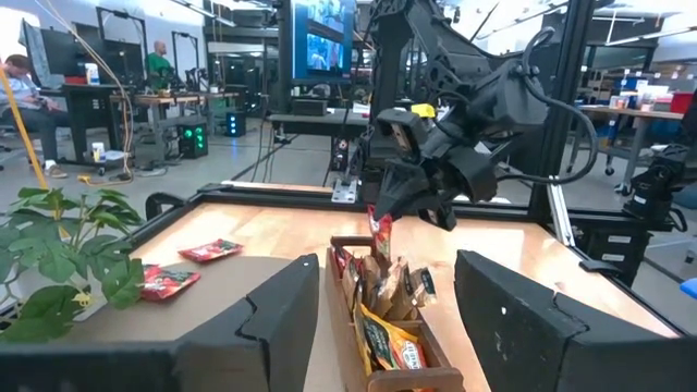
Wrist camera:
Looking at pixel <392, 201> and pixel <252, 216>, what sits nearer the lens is pixel <392, 201>.
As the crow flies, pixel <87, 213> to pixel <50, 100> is 430.6 cm.
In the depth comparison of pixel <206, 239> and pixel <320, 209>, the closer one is pixel <206, 239>.
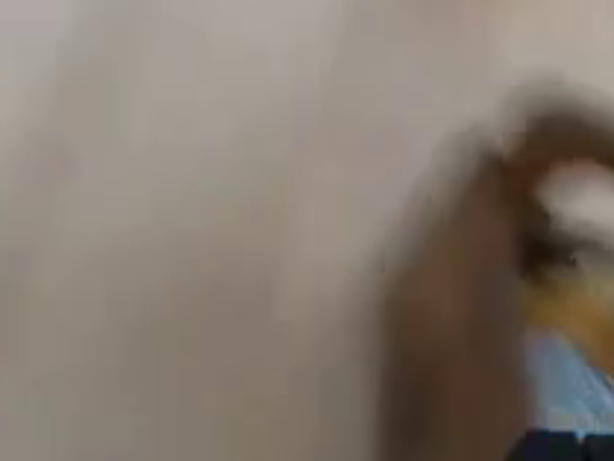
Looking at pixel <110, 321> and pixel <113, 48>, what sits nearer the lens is pixel <110, 321>.
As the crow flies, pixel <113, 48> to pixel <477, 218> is 9.5 cm.
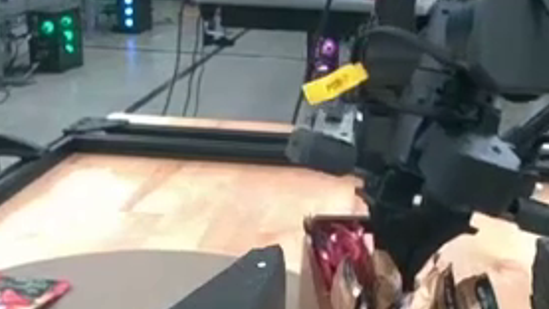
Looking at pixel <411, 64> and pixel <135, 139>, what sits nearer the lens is pixel <411, 64>.
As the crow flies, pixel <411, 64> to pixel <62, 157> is 49.9 cm.
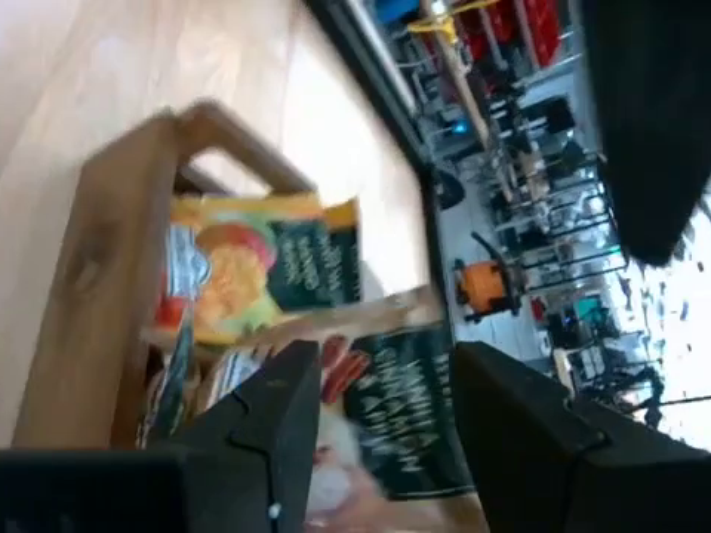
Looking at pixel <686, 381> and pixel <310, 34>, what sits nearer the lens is pixel <310, 34>.
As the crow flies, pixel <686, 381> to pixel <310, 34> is 425.8 cm.
